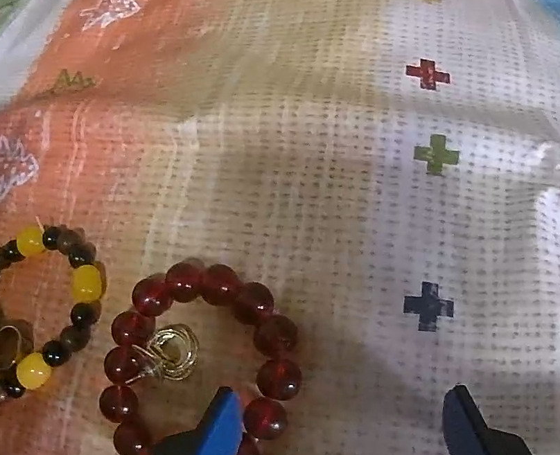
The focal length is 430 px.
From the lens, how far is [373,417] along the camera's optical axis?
0.370 ft

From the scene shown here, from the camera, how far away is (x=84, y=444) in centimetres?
12.1

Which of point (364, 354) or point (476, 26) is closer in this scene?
point (364, 354)

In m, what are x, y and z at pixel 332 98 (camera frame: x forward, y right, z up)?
(0.163, 0.019, 0.051)

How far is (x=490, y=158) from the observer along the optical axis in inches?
5.53

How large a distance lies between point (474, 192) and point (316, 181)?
0.183ft

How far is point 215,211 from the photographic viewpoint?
152 mm

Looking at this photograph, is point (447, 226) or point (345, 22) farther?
point (345, 22)

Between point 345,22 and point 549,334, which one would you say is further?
point 345,22

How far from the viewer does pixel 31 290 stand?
0.151m

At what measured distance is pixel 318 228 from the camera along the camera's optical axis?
0.143 metres

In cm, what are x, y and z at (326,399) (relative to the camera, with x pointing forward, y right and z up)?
(11.8, 1.3, -5.0)

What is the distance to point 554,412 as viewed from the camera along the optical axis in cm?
10.0

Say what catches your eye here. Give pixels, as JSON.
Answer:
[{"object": "red bead bracelet", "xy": [200, 360]}]

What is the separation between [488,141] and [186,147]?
11.4 cm

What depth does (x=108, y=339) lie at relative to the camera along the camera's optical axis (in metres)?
0.138

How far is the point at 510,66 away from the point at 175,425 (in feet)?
0.673

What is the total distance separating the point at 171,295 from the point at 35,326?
6.2 cm
